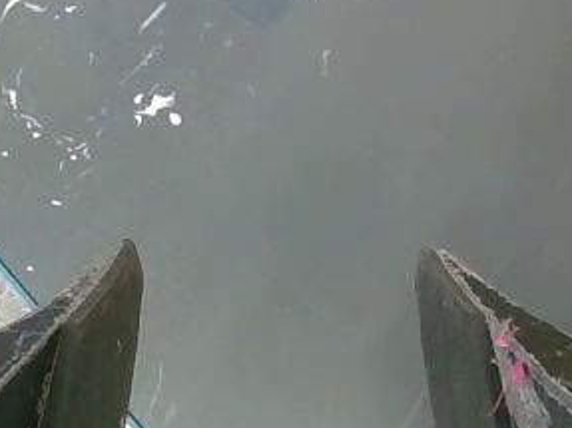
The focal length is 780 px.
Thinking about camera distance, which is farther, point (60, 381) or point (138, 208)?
point (138, 208)

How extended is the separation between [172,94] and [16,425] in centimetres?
20.0

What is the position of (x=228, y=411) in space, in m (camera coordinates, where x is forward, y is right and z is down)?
(0.241, -0.018, 0.060)

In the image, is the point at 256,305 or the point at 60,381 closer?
the point at 60,381

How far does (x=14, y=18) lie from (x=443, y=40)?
166mm

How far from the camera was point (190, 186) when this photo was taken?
0.262 meters

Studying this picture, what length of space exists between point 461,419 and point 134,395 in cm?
15.6

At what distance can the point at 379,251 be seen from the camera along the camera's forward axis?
0.239 metres

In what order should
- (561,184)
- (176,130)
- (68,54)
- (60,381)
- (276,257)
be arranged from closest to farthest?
(60,381)
(561,184)
(276,257)
(176,130)
(68,54)

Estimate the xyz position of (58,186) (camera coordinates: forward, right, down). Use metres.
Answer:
(0.277, -0.081, -0.010)

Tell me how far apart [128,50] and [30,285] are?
0.296 feet

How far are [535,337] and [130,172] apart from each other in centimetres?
19.2

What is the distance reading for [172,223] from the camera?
261 millimetres

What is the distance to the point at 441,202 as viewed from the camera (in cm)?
23.7

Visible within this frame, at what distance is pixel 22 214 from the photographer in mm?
278

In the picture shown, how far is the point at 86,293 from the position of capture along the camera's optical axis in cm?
12.0

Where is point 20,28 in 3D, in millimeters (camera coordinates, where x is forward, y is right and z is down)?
(298, -103, -72)

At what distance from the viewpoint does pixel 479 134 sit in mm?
238

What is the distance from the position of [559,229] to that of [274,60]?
10.8 cm

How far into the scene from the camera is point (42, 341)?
0.329ft

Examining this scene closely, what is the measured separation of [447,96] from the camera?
0.244 meters

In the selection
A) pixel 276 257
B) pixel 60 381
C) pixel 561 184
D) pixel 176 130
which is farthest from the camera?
pixel 176 130

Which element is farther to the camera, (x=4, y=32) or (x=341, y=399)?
(x=4, y=32)
